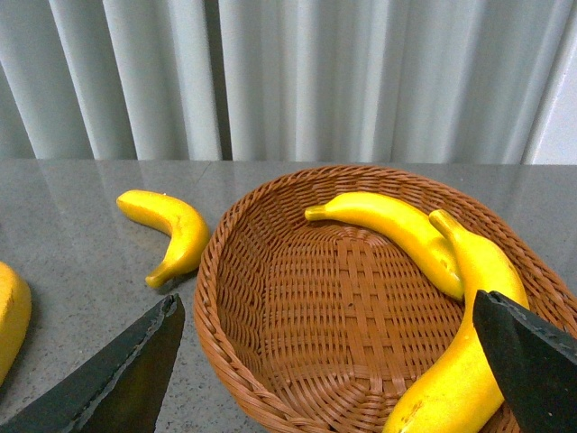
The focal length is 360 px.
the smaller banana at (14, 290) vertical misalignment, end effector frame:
124mm down
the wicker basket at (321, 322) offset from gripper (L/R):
17mm right
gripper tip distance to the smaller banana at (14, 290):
300mm
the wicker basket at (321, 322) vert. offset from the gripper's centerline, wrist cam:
146mm down
